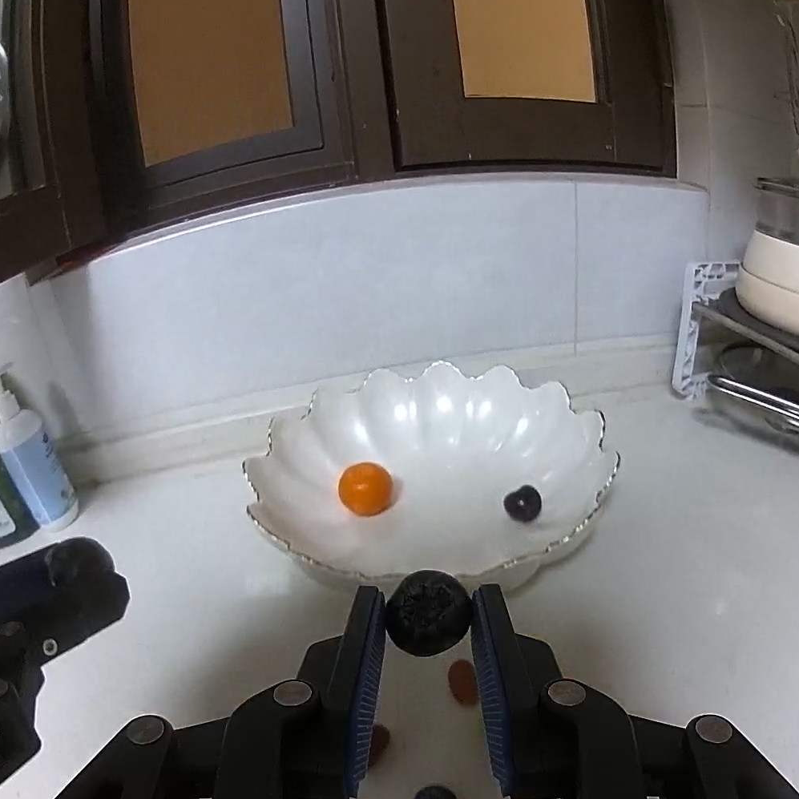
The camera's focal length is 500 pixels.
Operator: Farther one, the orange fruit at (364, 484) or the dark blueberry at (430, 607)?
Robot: the orange fruit
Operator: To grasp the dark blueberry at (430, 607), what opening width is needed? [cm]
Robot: 2.0 cm
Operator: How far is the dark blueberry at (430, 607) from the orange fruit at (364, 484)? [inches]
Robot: 11.1 in
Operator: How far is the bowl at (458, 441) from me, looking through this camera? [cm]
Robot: 47.1 cm
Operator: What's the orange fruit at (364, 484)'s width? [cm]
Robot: 4.3 cm
